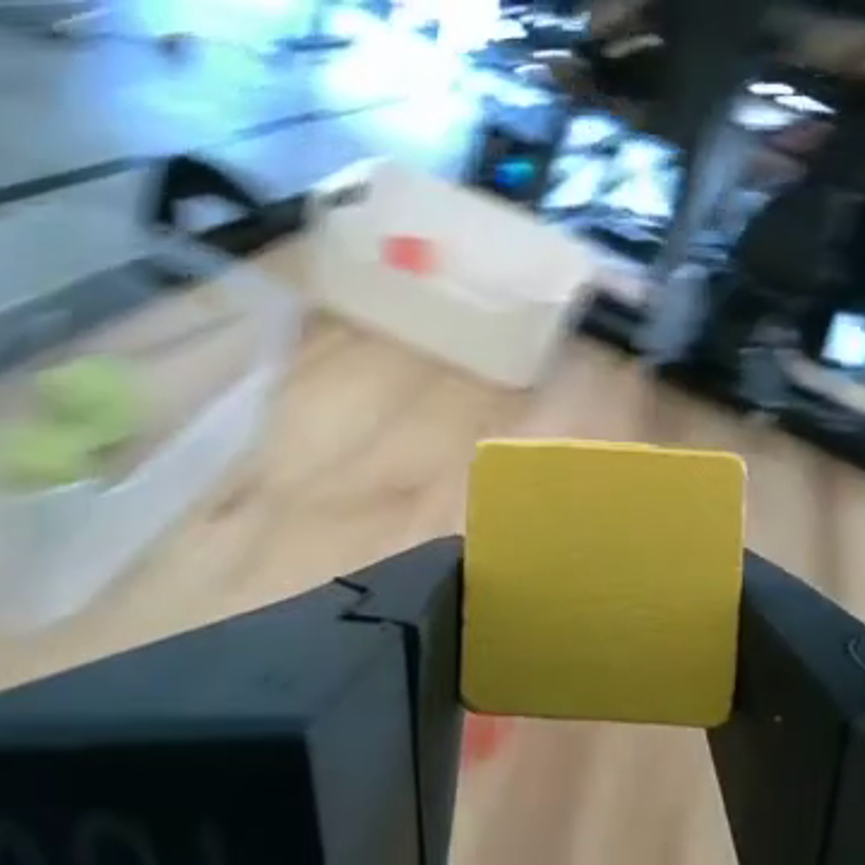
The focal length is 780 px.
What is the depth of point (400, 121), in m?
3.779
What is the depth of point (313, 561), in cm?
37.8
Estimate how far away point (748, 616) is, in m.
0.082
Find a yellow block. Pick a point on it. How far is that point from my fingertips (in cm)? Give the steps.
Where the fingertips would meet: pixel (574, 577), depth ~ 11.0 cm
Yellow block: pixel (604, 520), depth ~ 8.0 cm
Forward = object depth - fingertip depth = 8.0 - 11.0 = -3.0 cm
Right of the fingertips ~ 0.0 cm
Down from the fingertips ~ -1.1 cm
Distance = sqrt(forward**2 + right**2 + down**2) = sqrt((-3.0)**2 + 0.0**2 + (-1.1)**2) = 3.2 cm
